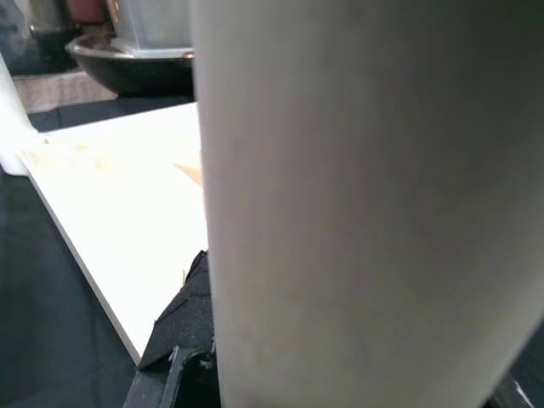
(1) Range to the spot at pixel (148, 361)?
A. 4.1 inches B. 6.7 inches C. 2.6 inches D. 10.8 inches
Solution: C. 2.6 inches
(2) Range to the spot at pixel (418, 152)?
A. 0.5 inches B. 1.0 inches C. 1.8 inches
Solution: C. 1.8 inches
(3) Range to the spot at pixel (512, 345)?
A. 2.6 inches B. 5.4 inches C. 1.2 inches D. 11.5 inches
Solution: A. 2.6 inches
(4) Range to the spot at pixel (84, 275)?
A. 16.6 inches B. 10.2 inches C. 27.2 inches D. 44.5 inches
Solution: B. 10.2 inches
